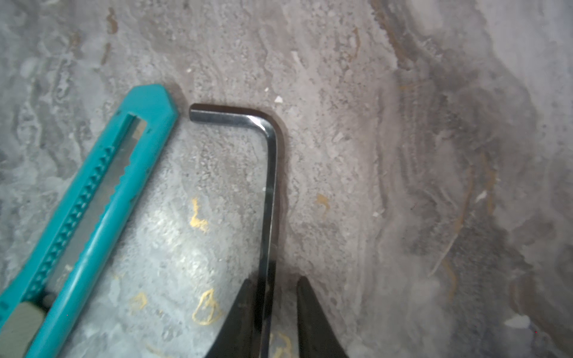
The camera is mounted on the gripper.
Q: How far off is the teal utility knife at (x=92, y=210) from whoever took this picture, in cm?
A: 9.6 cm
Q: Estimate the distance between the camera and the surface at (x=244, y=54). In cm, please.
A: 10.0 cm
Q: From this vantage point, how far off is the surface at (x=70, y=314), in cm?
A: 8.8 cm
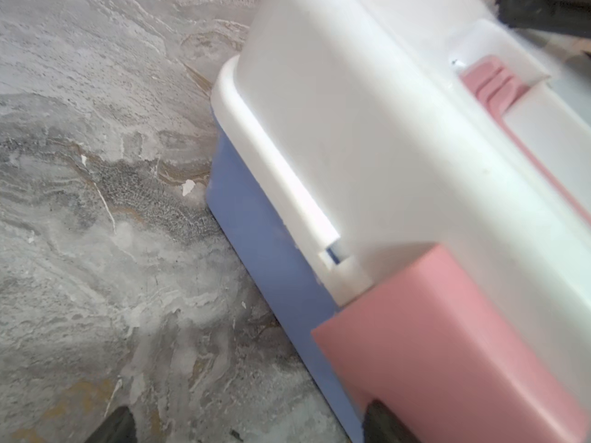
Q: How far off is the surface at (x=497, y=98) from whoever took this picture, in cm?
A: 11.3 cm
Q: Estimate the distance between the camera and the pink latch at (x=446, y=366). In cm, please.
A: 8.2 cm
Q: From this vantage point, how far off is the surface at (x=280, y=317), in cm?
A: 16.6 cm
